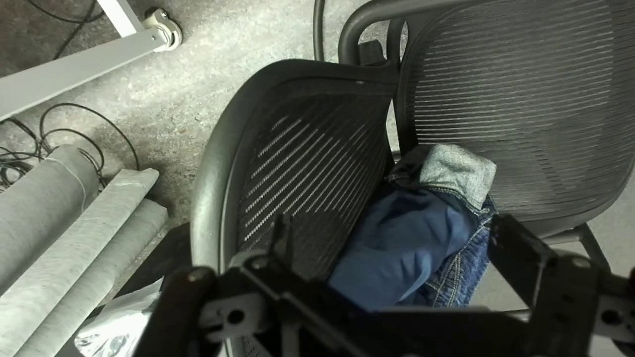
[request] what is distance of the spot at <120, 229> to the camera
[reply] Relative to the camera, the spot at <120, 229> sits at a depth of 119.3 cm.
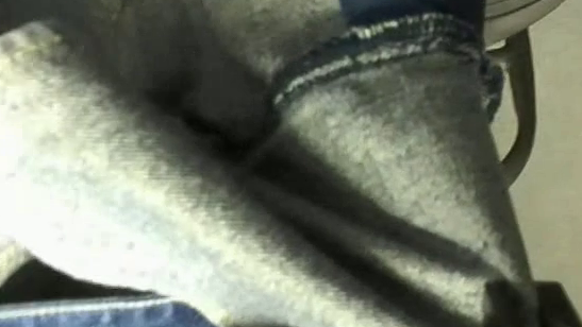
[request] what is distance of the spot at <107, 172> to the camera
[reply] Relative to the camera, the spot at <107, 172> sits at a depth of 17.9 cm.
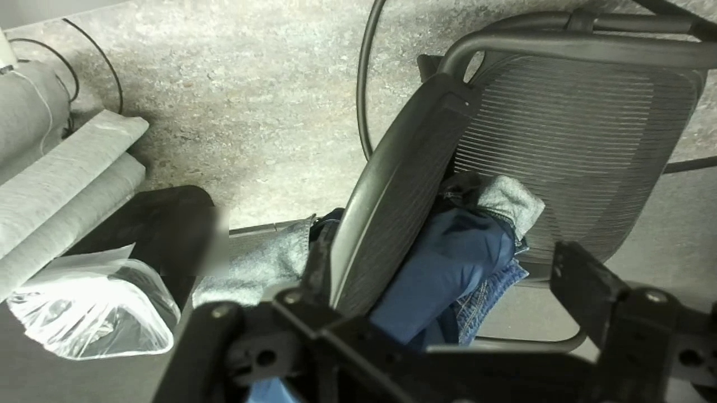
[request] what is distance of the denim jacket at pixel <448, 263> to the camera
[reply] Relative to the camera, the denim jacket at pixel <448, 263> sits at a depth of 46.1 cm.
